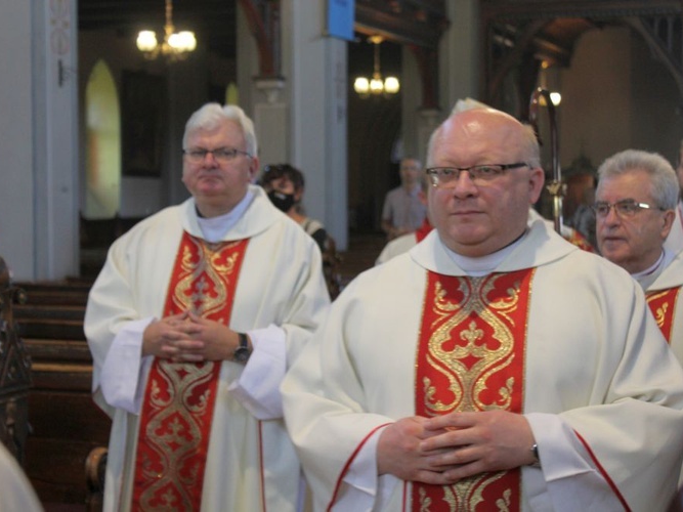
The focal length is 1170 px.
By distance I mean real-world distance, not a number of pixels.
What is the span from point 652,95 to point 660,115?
15.3 inches

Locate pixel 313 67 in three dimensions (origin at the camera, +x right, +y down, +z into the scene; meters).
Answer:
(-0.31, -2.14, 13.29)

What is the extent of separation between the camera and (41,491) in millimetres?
5227

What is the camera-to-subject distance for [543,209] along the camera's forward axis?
18.9 m

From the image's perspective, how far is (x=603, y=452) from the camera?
8.02 ft

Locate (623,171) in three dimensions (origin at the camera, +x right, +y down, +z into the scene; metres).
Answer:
(0.81, -0.24, 3.35)

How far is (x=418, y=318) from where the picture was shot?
107 inches

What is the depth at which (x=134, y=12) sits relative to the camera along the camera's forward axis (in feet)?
55.3

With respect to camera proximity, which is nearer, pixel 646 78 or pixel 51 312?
pixel 51 312

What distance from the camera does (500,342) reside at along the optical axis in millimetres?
2637

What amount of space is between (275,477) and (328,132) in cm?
1002

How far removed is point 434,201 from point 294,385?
1.84ft

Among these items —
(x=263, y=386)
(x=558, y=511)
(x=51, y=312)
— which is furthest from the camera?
(x=51, y=312)

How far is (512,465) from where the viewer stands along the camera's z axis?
2433 mm

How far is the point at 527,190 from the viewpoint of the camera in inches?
103

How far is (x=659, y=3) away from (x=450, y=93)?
10.8ft

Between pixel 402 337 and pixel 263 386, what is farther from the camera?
pixel 263 386

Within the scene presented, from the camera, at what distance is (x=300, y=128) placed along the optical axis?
13178 millimetres

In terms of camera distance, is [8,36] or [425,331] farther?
[8,36]

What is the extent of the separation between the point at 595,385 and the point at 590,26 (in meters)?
19.1

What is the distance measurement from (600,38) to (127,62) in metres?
8.65

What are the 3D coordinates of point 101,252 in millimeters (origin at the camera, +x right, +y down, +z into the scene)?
(-3290, -49, 16165)

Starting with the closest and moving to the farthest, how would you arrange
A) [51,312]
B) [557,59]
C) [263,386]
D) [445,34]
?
[263,386]
[51,312]
[445,34]
[557,59]
